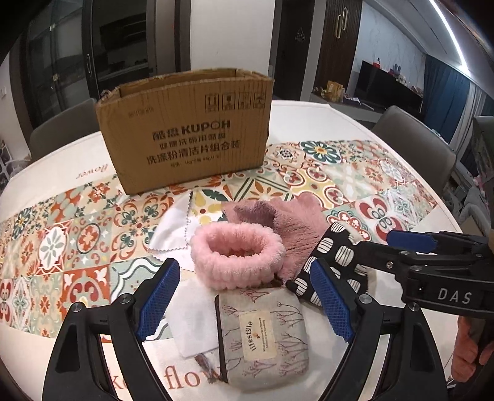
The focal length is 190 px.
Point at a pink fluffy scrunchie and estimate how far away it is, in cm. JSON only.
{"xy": [242, 262], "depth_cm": 15.0}
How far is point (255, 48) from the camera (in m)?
1.010
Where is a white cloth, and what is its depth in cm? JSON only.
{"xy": [191, 312], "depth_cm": 16.4}
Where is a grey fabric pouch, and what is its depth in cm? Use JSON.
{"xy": [261, 326], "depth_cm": 14.4}
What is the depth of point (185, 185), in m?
0.282
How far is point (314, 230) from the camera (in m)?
0.210
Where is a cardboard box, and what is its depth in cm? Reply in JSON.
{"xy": [182, 127], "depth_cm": 21.5}
